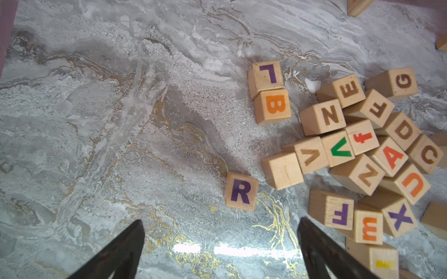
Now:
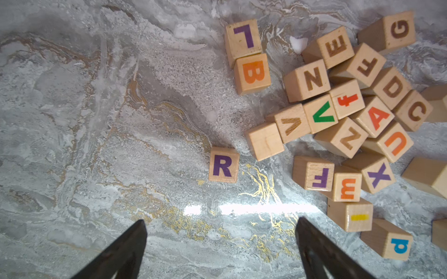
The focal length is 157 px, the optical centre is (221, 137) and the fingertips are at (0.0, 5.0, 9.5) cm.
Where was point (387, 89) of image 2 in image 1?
[399, 131]
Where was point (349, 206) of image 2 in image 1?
[372, 250]
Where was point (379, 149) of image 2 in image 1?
[397, 189]
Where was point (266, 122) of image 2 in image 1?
[283, 152]
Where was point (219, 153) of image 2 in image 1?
[239, 178]
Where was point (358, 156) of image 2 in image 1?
[375, 195]
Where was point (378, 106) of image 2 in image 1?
[392, 146]
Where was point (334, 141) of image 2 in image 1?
[353, 176]
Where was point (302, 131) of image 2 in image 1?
[321, 163]
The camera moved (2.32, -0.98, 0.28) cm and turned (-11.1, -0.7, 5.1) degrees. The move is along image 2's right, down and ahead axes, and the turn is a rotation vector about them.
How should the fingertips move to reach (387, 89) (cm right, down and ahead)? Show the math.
Match in image 1: (399, 131)
Lens distortion: small
Without the rotation = (399, 131) rotated by (11.1, 0.7, -5.1) degrees = (408, 83)
Disparity in x = 408 - 387 = 21 px
Pixels from centre = 408 - 221 = 187 px
Depth = (focal length × move right - pixels from centre × move ahead) / disparity = (157 × 2.32 - 187 × 0.28) / 21 = (364.24 - 52.36) / 21 = 311.88 / 21 = 14.9 cm
Right of the camera ≈ 15.8 cm
Down from the camera ≈ -4.3 cm
From the fingertips = (right, down, depth) - fingertips = (15.8, -4.3, 14.9) - (0.0, 5.0, 9.5) = (15.8, -9.3, 5.4) cm
If I closed now, would that point be between the fingertips? no
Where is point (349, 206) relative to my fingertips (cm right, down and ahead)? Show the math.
Match in image 1: (372, 250)
Lens distortion: small
Without the rotation = (372, 250) rotated by (11.1, 0.7, -5.1) degrees = (368, 198)
Disparity in x = 368 - 349 = 19 px
Pixels from centre = 368 - 221 = 147 px
Depth = (focal length × move right - pixels from centre × move ahead) / disparity = (157 × 2.32 - 147 × 0.28) / 19 = (364.24 - 41.16) / 19 = 323.08 / 19 = 17.0 cm
Right of the camera ≈ 13.9 cm
Down from the camera ≈ 7.1 cm
From the fingertips = (right, down, depth) - fingertips = (13.9, 7.1, 17.0) - (0.0, 5.0, 9.5) = (13.9, 2.1, 7.5) cm
If I closed now, would that point be between the fingertips? no
